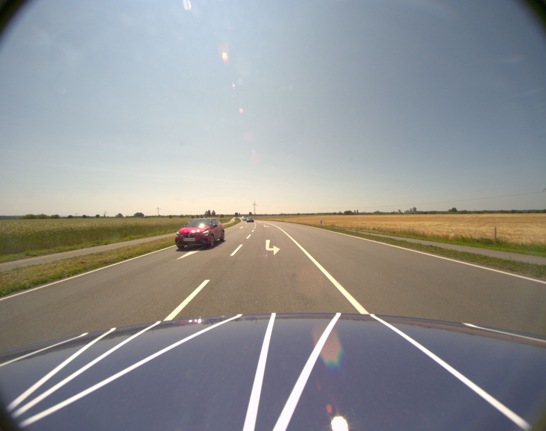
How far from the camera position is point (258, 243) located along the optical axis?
12067mm

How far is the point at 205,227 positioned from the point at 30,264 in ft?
24.0

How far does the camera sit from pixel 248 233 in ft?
62.5

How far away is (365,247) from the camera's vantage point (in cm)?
921

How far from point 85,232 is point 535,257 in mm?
26172

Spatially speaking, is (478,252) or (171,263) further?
(478,252)

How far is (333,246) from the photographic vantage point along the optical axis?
964 cm

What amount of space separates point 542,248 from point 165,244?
2066cm

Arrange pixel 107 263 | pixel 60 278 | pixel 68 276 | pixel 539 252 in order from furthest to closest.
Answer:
pixel 539 252
pixel 107 263
pixel 68 276
pixel 60 278

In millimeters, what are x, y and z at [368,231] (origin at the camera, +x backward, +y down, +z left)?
(-24268, 1743, -11948)

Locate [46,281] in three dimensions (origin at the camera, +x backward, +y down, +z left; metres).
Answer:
(-5.45, 1.81, 6.47)

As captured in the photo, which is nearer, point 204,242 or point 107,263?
point 107,263

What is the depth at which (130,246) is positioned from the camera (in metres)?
13.1

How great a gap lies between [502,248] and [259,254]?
1332cm

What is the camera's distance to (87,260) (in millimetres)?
8309

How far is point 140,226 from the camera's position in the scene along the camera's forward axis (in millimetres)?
19611

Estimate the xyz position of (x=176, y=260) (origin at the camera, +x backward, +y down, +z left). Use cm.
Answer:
(-788, 176, 399)

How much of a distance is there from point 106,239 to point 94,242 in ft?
6.11

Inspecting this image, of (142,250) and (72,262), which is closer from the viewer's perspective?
(72,262)

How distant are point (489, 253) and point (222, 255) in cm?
1302

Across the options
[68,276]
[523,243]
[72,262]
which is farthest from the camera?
[523,243]

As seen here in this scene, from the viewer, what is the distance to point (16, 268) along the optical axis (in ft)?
25.3

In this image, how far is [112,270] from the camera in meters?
6.66
